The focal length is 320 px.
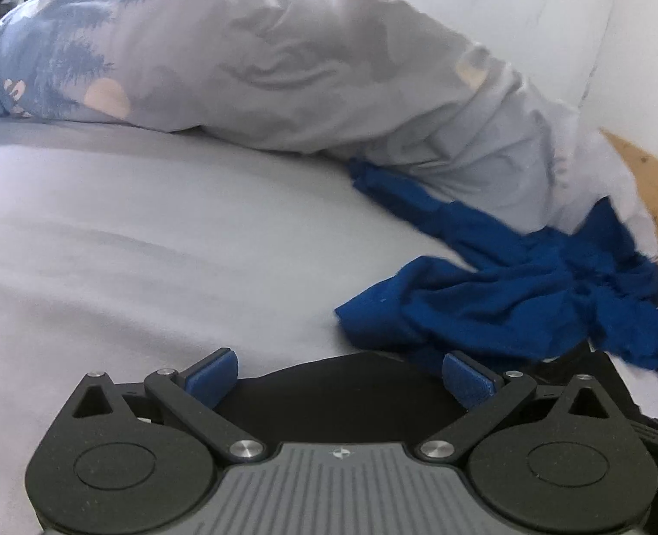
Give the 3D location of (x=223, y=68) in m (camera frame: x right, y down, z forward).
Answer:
(-0.146, -0.273, 0.367)

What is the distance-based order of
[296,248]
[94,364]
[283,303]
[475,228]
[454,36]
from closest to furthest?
[94,364], [283,303], [296,248], [475,228], [454,36]

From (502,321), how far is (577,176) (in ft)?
1.692

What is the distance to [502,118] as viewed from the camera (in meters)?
0.501

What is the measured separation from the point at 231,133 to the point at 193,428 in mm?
434

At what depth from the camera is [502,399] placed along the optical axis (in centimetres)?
7.5

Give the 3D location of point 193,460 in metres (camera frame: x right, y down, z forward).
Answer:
(-0.028, 0.039, 0.053)

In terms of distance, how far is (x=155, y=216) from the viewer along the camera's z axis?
0.794ft

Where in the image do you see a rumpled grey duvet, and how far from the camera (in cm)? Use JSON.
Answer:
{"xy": [289, 69], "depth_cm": 39.1}

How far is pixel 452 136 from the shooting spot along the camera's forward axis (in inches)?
19.55

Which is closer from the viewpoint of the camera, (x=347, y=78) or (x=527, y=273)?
(x=527, y=273)

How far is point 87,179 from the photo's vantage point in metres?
0.257

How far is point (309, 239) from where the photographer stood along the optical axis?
0.920ft

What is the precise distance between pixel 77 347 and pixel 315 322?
0.481 feet

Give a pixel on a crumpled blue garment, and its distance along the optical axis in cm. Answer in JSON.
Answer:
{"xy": [527, 294], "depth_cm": 28.6}

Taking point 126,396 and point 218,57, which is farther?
point 218,57

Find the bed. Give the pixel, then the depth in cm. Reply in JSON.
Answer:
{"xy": [138, 242], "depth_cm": 21.0}

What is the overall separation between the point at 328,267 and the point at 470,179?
41.7 centimetres

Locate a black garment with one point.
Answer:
(345,397)

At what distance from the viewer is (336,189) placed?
15.56 inches

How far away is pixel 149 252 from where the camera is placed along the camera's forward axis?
206 millimetres
